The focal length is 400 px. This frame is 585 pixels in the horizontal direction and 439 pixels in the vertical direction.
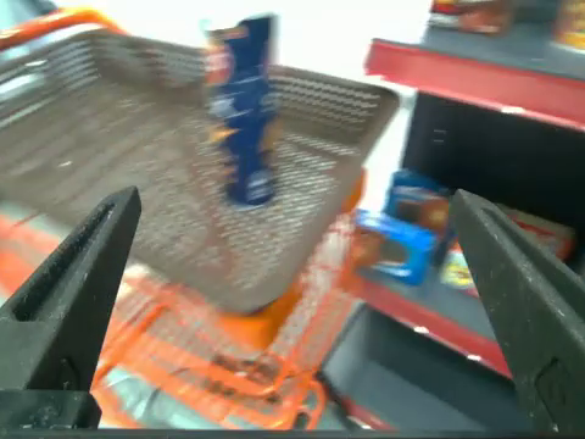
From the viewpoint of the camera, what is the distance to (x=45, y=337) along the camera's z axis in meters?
0.068

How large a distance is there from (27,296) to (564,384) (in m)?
0.107

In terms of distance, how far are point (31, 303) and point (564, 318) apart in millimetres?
106

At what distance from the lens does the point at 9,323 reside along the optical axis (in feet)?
0.231

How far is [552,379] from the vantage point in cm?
8.2

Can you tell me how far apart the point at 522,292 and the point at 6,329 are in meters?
0.106

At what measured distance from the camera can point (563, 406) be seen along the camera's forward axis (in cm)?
7.9

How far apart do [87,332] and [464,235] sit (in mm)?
103

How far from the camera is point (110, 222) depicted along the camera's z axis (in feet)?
0.322

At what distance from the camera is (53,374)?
0.226 feet

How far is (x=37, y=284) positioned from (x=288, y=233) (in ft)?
1.111

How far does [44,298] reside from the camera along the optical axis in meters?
0.079

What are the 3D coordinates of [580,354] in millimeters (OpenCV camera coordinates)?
(51, 24, 74)

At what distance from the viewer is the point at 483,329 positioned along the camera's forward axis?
0.655 meters

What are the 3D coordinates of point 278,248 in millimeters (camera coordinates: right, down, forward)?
(-15, 29, 400)

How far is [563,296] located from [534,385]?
2.0cm

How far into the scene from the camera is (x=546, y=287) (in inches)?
3.48

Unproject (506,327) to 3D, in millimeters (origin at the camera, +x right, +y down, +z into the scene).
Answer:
(51, 26, 98)
